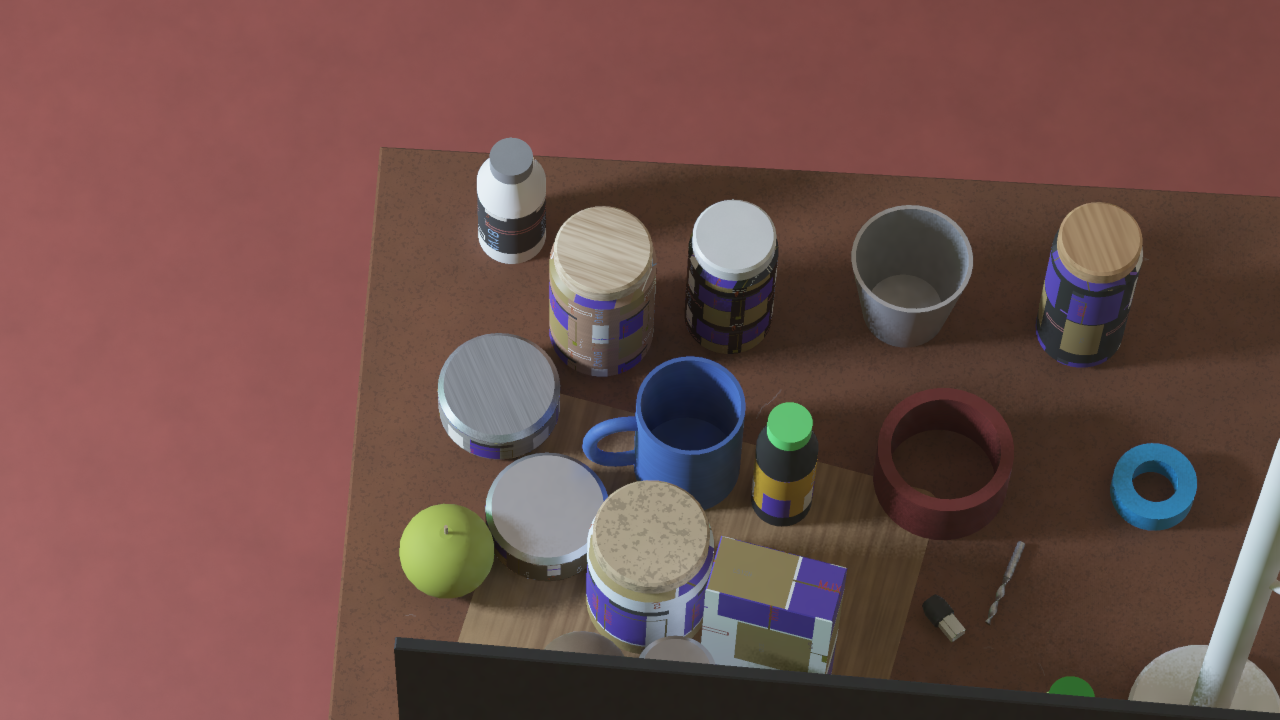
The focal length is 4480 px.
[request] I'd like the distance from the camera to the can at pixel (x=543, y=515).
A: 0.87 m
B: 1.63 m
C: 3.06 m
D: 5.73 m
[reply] C
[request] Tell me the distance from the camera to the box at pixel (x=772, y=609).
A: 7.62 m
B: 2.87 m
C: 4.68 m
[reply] B
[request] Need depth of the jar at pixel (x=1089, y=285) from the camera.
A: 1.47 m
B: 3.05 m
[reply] B
